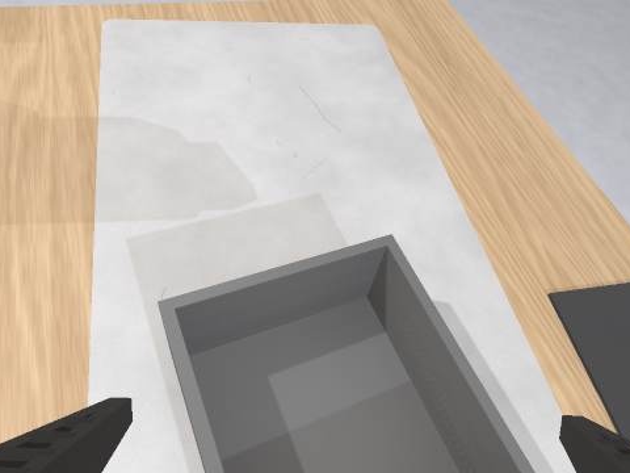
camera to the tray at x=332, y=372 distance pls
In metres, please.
0.23 metres.

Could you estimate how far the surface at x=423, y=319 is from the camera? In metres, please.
0.21 metres.

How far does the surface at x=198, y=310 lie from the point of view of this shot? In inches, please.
8 inches.

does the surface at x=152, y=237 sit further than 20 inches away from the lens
No.

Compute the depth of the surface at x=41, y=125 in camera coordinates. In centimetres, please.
31 centimetres.

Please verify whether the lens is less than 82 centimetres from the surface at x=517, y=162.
Yes.

